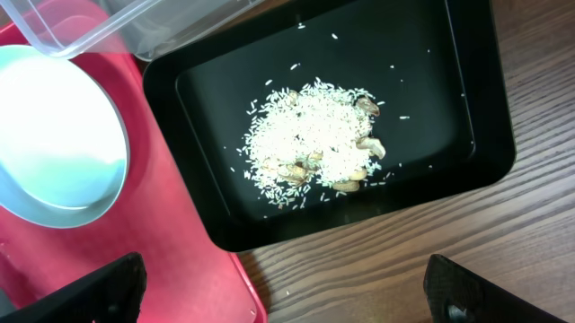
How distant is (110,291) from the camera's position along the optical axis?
7.7 cm

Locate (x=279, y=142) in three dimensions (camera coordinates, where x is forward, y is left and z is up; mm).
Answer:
(278, 5, 18)

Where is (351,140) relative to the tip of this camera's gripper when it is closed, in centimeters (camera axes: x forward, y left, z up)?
(17.5, -6.2, 5.4)

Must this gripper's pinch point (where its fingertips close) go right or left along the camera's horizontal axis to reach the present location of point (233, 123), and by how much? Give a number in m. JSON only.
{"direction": "left", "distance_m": 0.050}

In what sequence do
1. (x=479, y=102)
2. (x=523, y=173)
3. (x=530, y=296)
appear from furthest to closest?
(x=530, y=296), (x=523, y=173), (x=479, y=102)

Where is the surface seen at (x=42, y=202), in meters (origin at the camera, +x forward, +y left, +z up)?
(0.323, 0.271, -0.047)

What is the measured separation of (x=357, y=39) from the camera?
25.0 centimetres

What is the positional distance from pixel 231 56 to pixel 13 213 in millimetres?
291

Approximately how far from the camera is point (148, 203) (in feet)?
1.032

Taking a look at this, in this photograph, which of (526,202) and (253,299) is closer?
(526,202)

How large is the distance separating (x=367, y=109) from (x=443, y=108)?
67mm

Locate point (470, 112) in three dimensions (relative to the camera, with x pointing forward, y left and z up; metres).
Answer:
(0.255, -0.164, 0.043)

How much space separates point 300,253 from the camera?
31.5cm

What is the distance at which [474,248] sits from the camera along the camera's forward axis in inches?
11.50

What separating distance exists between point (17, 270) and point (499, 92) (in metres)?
0.550

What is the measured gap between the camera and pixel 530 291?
29.7 centimetres

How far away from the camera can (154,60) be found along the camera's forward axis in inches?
9.25

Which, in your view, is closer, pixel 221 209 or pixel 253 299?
pixel 221 209

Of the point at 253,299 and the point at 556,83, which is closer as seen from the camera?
the point at 556,83

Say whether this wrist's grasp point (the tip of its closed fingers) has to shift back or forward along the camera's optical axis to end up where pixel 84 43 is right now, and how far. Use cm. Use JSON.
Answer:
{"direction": "forward", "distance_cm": 8.0}

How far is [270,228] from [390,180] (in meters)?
0.127

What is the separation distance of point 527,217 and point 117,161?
0.412m

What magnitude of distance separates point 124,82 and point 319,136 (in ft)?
0.643

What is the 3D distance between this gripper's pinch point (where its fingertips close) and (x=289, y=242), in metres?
0.224

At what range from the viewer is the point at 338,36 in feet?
0.823

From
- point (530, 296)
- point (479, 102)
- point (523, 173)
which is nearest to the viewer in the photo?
point (479, 102)

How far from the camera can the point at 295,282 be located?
325 millimetres
